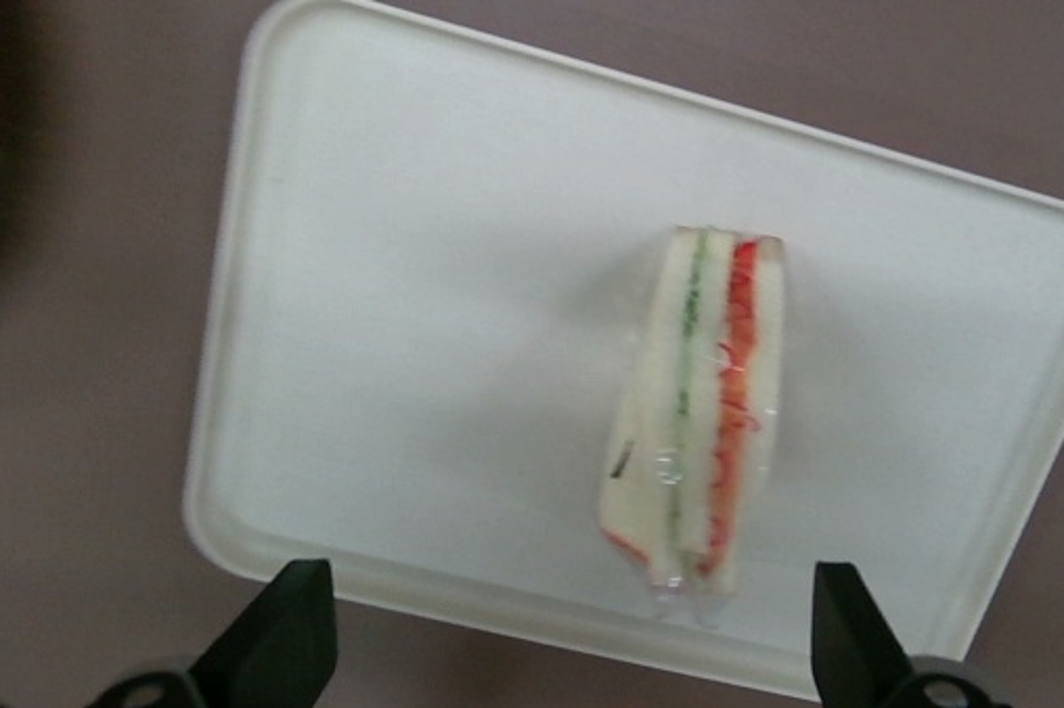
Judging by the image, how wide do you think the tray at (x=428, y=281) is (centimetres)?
27.0 centimetres.

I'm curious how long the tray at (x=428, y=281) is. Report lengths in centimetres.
38.9 centimetres.

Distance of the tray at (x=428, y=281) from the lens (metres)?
0.352 metres.

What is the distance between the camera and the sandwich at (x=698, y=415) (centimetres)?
29.2 centimetres.

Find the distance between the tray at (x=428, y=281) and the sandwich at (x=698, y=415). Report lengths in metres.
0.137 metres.

